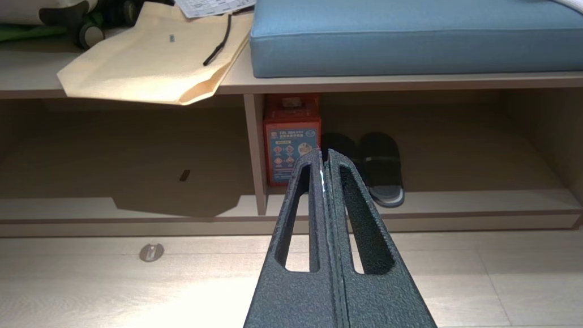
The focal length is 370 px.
How far apart are pixel (531,107) and pixel (484,236) in real space, point to point (centimeters)?
44.7 centimetres
How far apart are pixel (185,273) and pixel (7,43) in real space, point to point (centimeters)?
66.5 centimetres
How far apart are pixel (536,272) and pixel (43,179) in real space, point to point (centimeters)?
129.1 centimetres
From this vantage point, how far off is pixel (185,273) (centimeters)?
86.3 centimetres
Compare pixel (7,43) with pixel (43,179): which one is closer to the camera?
pixel (7,43)
Figure out whether pixel (536,272) or pixel (531,107) is nearer the camera.
pixel (536,272)
Camera distance of pixel (297,124) (centimeters)?
86.7 centimetres
